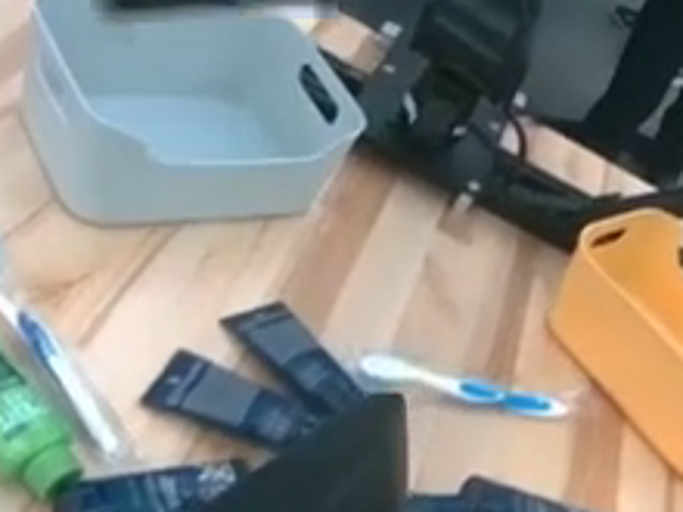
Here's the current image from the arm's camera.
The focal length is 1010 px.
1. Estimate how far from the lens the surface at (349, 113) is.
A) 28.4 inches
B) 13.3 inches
A) 28.4 inches
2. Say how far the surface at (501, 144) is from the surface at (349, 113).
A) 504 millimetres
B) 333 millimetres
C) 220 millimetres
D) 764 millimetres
C) 220 millimetres
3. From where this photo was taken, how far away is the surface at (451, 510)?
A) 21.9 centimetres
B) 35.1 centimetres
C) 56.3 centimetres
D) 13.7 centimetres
C) 56.3 centimetres
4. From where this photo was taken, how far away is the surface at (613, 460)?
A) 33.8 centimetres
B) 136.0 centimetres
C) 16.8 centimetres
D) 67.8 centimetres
D) 67.8 centimetres
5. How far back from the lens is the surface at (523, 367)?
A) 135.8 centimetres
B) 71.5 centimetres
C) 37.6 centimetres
B) 71.5 centimetres
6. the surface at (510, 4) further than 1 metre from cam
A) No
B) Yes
A) No
